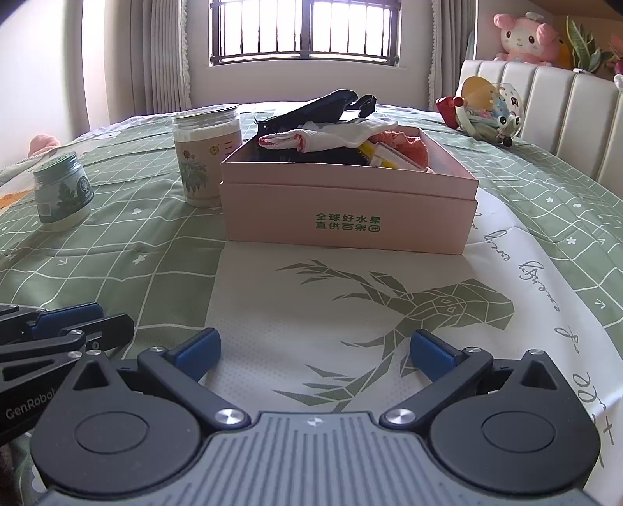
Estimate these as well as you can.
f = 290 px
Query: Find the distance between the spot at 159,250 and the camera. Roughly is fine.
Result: 22 cm
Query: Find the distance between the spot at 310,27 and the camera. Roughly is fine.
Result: 163 cm
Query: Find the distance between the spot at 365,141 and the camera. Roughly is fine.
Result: 25 cm
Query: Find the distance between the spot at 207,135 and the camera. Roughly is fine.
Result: 25 cm
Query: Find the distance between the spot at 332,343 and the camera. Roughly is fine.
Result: 15 cm
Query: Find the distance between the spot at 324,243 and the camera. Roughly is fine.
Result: 23 cm
